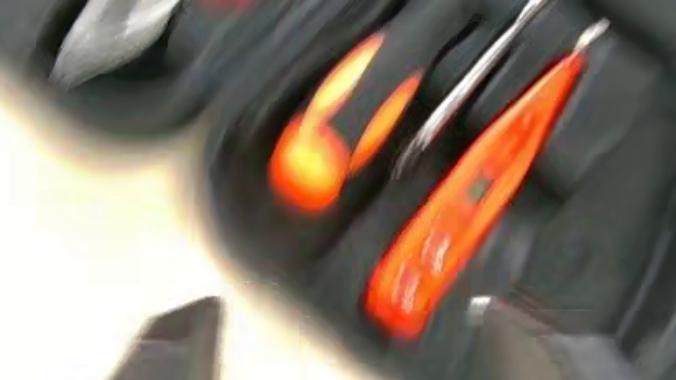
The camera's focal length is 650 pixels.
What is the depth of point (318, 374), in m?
0.159
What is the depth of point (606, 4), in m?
0.204
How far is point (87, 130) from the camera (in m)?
0.162
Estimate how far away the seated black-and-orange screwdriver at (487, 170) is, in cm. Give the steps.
Real size ≈ 1.8 cm
Edge pixels: (464, 155), (516, 190)
Apparent size = √((516 - 464)² + (190 - 155)²) = 63 px
Distance = focal length × real size / apparent size = 650 × 1.8 / 63 = 18.6 cm
